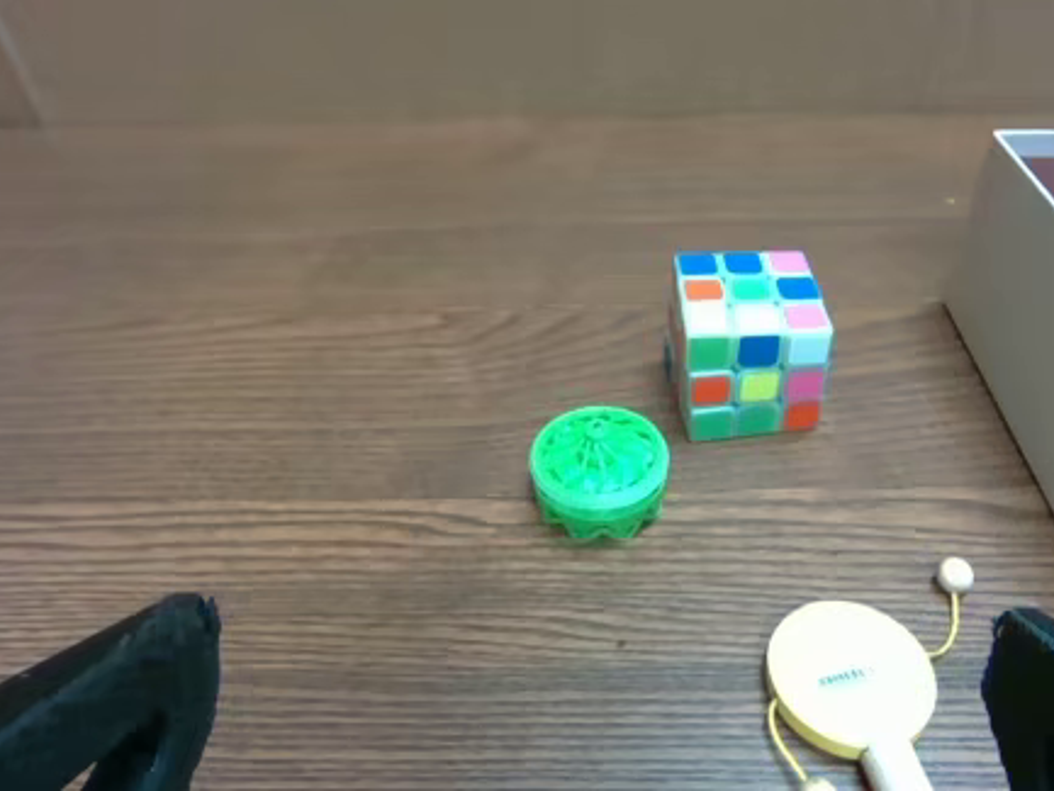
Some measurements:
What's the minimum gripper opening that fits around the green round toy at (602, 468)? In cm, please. 5.1 centimetres.
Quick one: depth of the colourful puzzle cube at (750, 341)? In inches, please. 11.8 inches.
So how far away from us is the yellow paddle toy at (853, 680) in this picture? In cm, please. 24.0 centimetres.
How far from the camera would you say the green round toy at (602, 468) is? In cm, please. 29.2 centimetres.
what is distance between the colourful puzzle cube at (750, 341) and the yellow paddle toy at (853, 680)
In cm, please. 12.2 centimetres.
